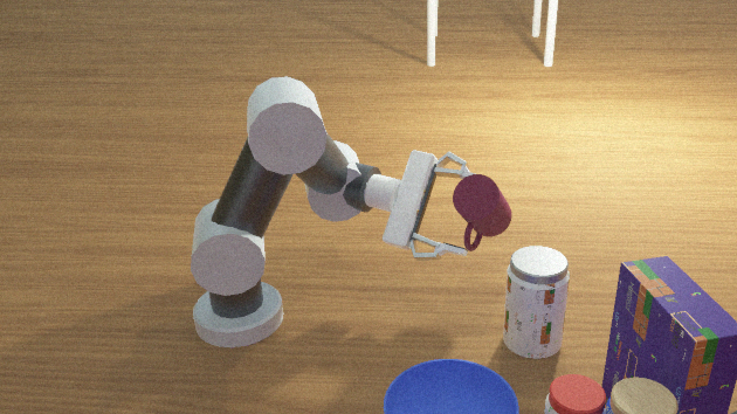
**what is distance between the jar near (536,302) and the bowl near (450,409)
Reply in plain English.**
From the jar near (536,302) to the bowl near (450,409) it is 0.181 m.

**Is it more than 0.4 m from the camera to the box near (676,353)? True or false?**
True

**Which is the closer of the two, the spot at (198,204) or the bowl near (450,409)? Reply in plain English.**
Between the bowl near (450,409) and the spot at (198,204), the nearer to the camera turns out to be the bowl near (450,409).

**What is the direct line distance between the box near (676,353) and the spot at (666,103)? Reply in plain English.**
A string stretched from the box near (676,353) to the spot at (666,103) would measure 1.319 m.

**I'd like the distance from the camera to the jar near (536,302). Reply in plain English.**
The picture puts the jar near (536,302) at a depth of 0.913 m.

